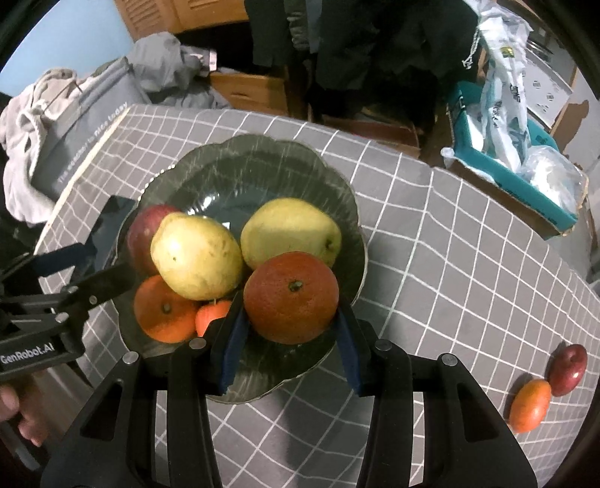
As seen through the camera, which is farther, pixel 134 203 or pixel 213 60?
pixel 213 60

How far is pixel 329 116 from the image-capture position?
0.592m

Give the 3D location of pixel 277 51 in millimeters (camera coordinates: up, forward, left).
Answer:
(419, 378, 28)

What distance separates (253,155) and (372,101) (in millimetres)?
593

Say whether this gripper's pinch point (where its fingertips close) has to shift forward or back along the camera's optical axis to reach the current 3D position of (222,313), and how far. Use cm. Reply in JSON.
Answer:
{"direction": "forward", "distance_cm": 3.1}

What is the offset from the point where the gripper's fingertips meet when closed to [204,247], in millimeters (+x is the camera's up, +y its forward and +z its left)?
(33, 22, 60)

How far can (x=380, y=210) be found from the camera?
0.209 m

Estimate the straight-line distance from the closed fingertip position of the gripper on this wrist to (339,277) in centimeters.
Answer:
4.5

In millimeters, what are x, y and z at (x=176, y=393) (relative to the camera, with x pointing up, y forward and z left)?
(-41, 48, 31)

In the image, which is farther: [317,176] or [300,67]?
[300,67]

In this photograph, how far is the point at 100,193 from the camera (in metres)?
0.284

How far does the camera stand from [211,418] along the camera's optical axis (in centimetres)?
15.9

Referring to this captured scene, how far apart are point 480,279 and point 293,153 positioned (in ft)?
0.749

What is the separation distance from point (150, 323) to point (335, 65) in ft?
1.542

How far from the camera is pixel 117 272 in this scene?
10.9 centimetres

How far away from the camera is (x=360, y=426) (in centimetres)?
13.4

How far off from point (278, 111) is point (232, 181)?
0.560 metres

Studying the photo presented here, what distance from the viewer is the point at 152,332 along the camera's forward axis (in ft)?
0.514

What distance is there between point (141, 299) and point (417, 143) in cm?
64.1

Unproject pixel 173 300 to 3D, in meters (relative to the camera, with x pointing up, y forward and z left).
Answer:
(-0.045, 0.162, 0.092)

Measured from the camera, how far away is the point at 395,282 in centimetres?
17.3

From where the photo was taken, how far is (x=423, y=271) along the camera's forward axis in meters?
0.174

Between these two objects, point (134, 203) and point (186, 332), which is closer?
point (186, 332)

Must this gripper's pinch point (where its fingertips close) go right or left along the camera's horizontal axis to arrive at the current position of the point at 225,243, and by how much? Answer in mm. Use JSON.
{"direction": "left", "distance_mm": 47}

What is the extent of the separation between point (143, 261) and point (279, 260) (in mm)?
143

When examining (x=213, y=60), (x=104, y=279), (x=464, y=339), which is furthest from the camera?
(x=213, y=60)

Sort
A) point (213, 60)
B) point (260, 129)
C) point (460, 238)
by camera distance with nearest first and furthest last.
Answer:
point (460, 238) → point (260, 129) → point (213, 60)
